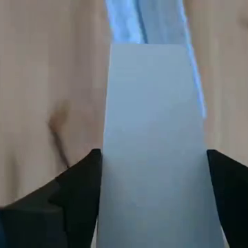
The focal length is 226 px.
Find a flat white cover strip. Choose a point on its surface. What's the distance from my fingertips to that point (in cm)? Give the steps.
Where the fingertips would meet: at (155, 162), depth ~ 10.9 cm
Flat white cover strip: at (153, 138), depth ~ 10.0 cm
Ahead = object depth - fingertip depth = 10.0 - 10.9 = -0.9 cm
Right of the fingertips ~ -0.2 cm
Down from the fingertips ~ -1.2 cm
Distance = sqrt(ahead**2 + right**2 + down**2) = sqrt((-0.9)**2 + (-0.2)**2 + (-1.2)**2) = 1.5 cm
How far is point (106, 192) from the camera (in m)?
0.087
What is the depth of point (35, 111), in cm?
17.5
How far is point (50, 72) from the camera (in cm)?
18.3
